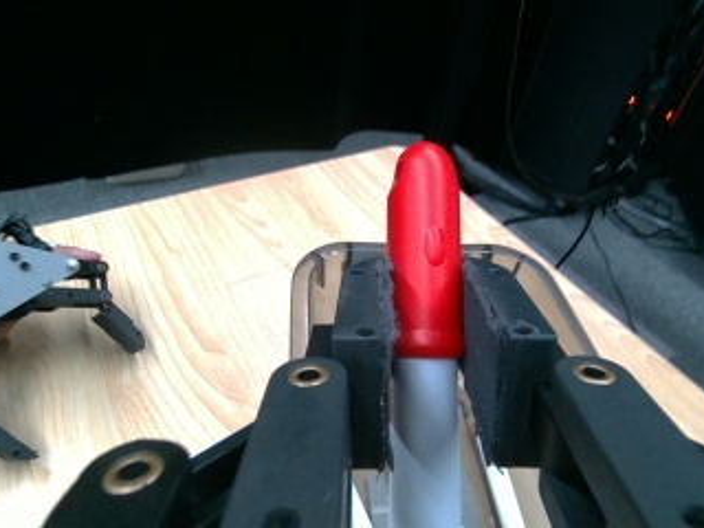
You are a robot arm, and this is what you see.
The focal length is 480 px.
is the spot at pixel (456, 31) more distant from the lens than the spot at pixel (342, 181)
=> yes
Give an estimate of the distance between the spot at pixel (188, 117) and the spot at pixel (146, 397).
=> approx. 128 cm
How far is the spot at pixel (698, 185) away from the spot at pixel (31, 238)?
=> approx. 197 cm
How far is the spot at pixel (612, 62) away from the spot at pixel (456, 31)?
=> approx. 48 cm
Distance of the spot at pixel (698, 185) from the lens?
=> approx. 163 cm
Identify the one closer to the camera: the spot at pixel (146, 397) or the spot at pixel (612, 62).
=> the spot at pixel (146, 397)
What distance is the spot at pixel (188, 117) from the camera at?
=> approx. 146 cm
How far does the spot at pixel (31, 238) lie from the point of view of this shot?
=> approx. 30 cm
